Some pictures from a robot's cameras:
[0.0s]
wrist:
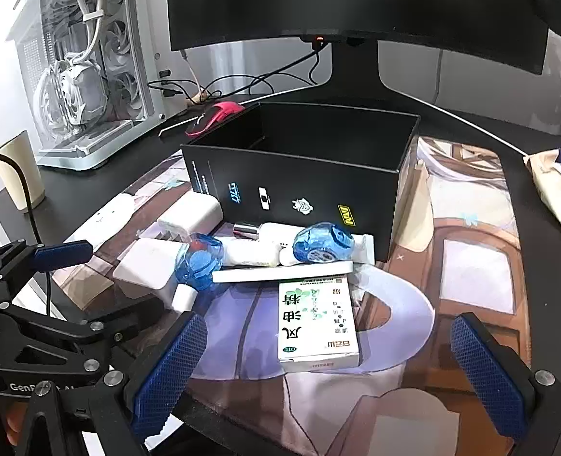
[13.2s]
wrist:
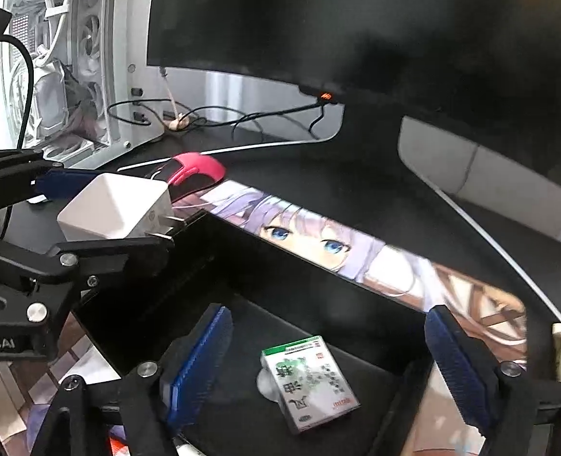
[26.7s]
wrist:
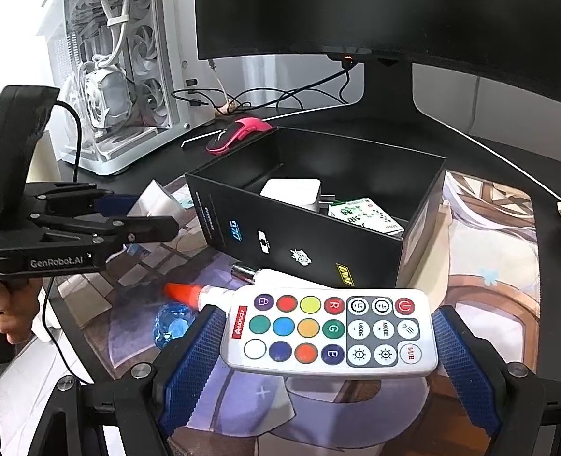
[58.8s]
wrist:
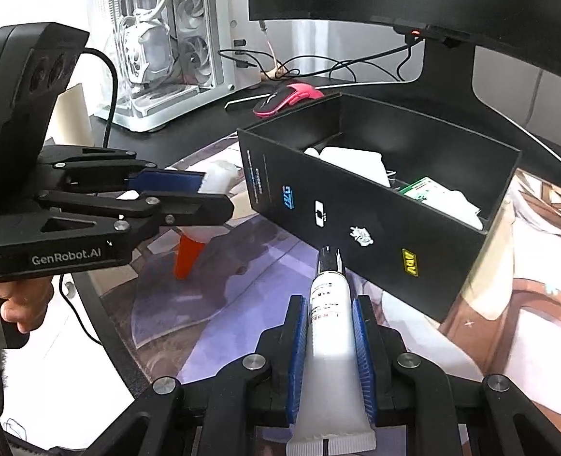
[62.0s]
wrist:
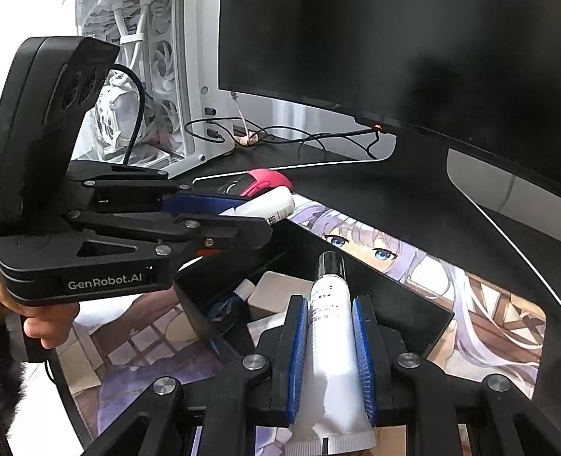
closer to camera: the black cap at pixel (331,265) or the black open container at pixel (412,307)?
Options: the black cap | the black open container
the black cap
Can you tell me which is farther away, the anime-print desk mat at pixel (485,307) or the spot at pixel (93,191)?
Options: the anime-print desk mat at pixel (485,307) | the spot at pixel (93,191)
the anime-print desk mat at pixel (485,307)
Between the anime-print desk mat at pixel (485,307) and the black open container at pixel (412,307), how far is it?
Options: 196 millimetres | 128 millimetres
128 millimetres
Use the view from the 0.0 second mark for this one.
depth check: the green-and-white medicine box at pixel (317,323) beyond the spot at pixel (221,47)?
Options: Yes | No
No
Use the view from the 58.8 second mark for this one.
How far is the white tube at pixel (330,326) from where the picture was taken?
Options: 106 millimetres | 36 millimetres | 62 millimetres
106 millimetres
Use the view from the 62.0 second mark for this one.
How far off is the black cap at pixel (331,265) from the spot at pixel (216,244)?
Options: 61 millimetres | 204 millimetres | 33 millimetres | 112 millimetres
61 millimetres
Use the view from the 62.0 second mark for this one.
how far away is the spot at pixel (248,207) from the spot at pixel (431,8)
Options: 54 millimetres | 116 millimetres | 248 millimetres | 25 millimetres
248 millimetres
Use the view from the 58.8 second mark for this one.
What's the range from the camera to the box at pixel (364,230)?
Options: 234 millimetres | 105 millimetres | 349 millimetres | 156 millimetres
156 millimetres
